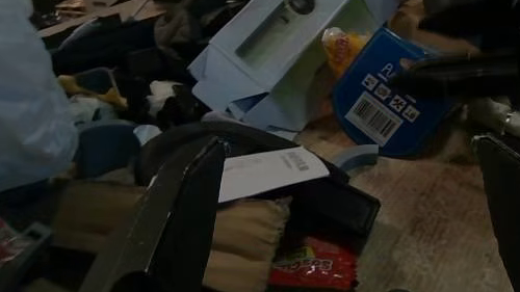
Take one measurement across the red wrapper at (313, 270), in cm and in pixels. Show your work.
Actual size ≈ 2.5 cm
Opposite edges: (312, 289), (316, 238)
Apparent size = √((316 − 312)² + (289 − 238)²) = 51 px
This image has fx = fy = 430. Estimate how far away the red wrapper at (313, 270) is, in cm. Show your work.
Depth = focal length × actual size ÷ apparent size = 430 × 2.5 ÷ 51 = 21.1 cm
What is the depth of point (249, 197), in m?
0.207
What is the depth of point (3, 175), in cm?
18.6
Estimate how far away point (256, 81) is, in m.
0.310
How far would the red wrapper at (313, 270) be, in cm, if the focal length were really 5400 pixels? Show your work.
Depth = focal length × actual size ÷ apparent size = 5400 × 2.5 ÷ 51 = 264.7 cm
